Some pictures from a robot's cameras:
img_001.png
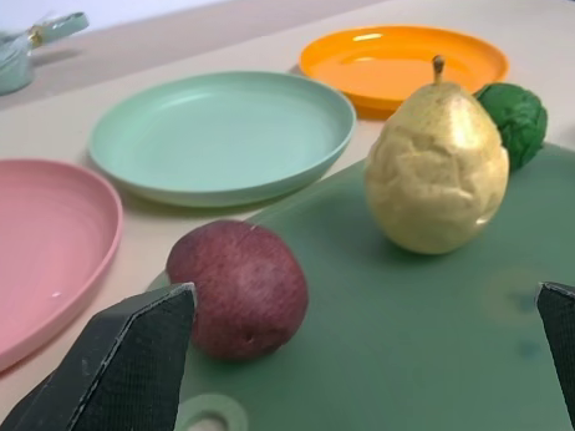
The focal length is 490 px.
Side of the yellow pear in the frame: right.
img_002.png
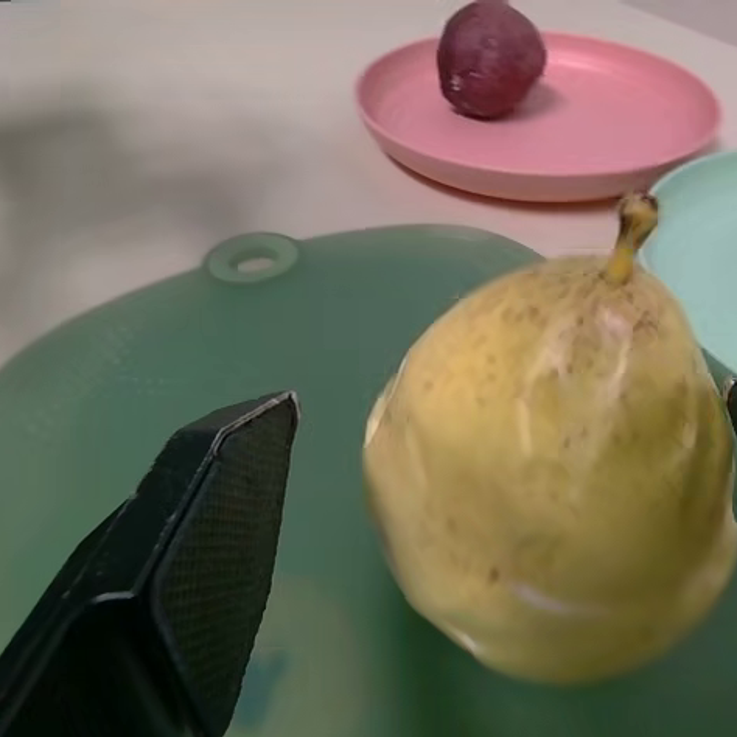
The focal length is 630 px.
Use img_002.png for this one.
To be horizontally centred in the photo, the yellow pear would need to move left.
